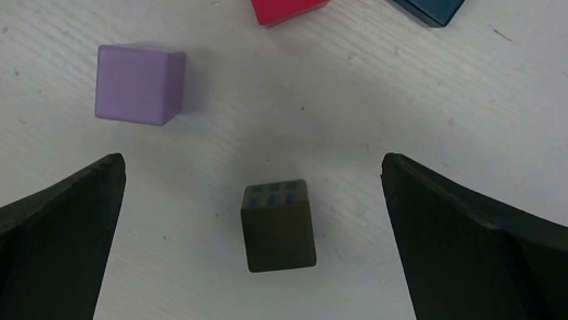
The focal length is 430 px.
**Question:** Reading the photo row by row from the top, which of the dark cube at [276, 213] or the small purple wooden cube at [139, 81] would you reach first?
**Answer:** the small purple wooden cube

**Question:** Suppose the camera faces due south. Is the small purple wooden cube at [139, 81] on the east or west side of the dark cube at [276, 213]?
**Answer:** east

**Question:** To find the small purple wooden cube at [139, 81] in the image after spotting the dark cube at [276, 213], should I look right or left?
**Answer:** left

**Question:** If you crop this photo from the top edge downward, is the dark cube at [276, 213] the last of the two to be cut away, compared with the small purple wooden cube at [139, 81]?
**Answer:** yes

